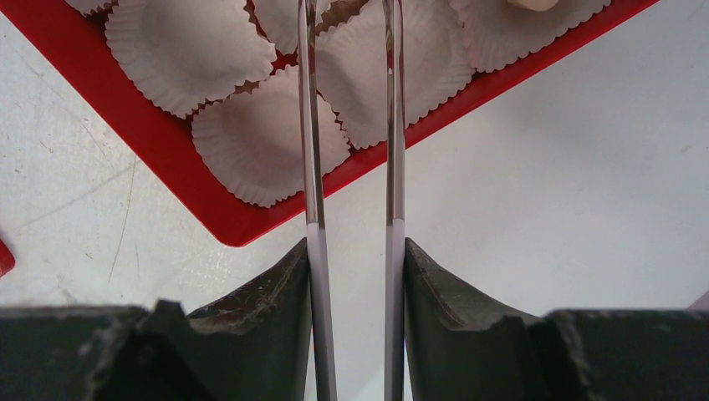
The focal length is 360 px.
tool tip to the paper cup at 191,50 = 15 cm
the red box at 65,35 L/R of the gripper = Left
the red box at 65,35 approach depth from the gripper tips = 9 cm
